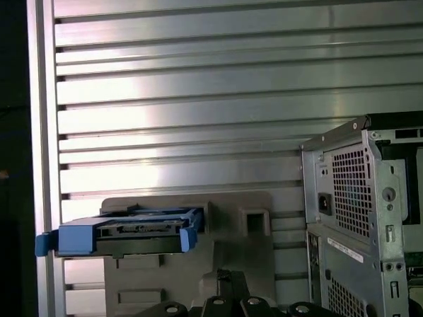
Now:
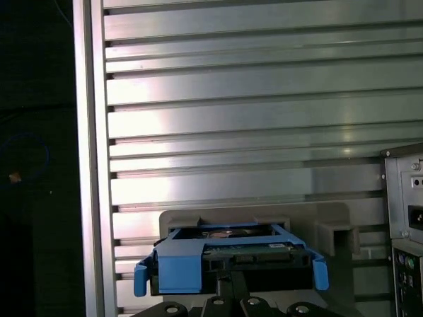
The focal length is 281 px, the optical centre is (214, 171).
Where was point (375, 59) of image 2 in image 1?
[296, 63]
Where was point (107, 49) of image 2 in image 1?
[57, 54]
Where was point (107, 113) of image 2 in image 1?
[57, 111]
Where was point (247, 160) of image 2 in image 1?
[180, 153]
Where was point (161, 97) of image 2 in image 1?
[106, 97]
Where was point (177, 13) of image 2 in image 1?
[120, 22]
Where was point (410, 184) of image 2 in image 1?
[320, 174]
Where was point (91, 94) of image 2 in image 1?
[44, 94]
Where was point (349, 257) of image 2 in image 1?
[270, 240]
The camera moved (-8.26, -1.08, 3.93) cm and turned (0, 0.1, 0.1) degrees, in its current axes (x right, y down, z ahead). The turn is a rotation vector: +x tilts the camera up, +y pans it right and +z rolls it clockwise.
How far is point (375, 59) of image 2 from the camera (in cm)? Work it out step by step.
Same point in image 1: (296, 63)
Lens distortion: small
With the camera's turn undone = (296, 63) rotated by (0, -0.1, -0.1) degrees = (295, 63)
Disparity in x = 295 - 375 = -80 px
Pixels from centre = 295 - 214 = 81 px
Depth = (focal length × move right - pixels from centre × move ahead) / disparity = (281 × (-8.26) - 81 × 3.93) / (-80) = (-2321.06 - 318.33) / (-80) = -2639.39 / (-80) = 33.0 cm
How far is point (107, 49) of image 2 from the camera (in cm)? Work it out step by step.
Same point in image 1: (57, 54)
Lens distortion: small
With the camera's turn undone = (57, 54) rotated by (0, -0.1, -0.1) degrees = (56, 54)
Disparity in x = 56 - 107 = -51 px
Pixels from centre = 56 - 214 = -158 px
Depth = (focal length × move right - pixels from centre × move ahead) / disparity = (281 × (-8.26) - (-158) × 3.93) / (-51) = (-2321.06 - (-620.94)) / (-51) = -1700.12 / (-51) = 33.3 cm
